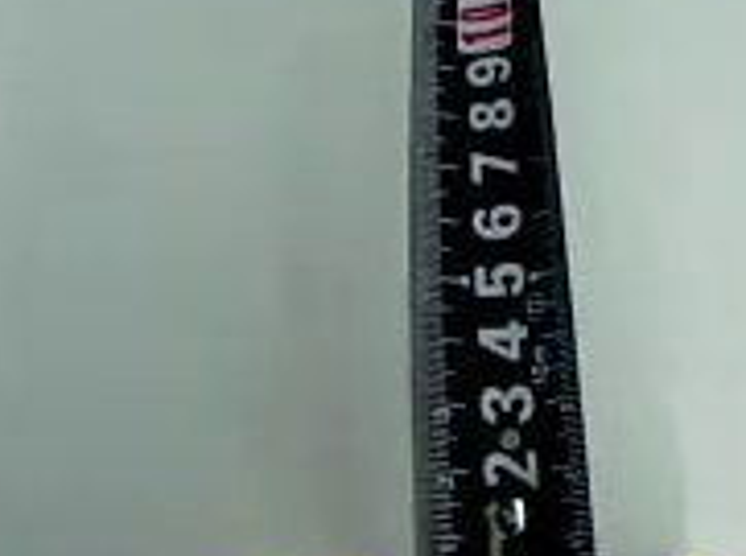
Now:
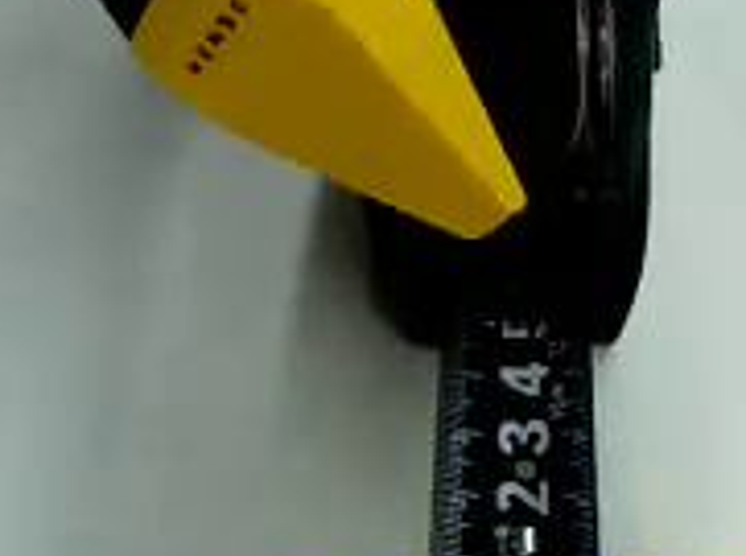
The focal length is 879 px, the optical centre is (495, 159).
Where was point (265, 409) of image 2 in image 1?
out of view
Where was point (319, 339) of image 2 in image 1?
out of view
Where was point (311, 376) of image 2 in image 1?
out of view
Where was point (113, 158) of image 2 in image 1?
out of view
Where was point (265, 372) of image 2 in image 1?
out of view
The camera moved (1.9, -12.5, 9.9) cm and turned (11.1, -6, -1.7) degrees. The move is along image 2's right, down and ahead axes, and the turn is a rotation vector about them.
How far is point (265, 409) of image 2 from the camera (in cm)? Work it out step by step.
In image 1: out of view, so can't triangulate
Estimated depth ~ 14.8 cm
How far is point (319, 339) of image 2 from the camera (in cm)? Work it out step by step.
In image 1: out of view, so can't triangulate
Estimated depth ~ 15.6 cm
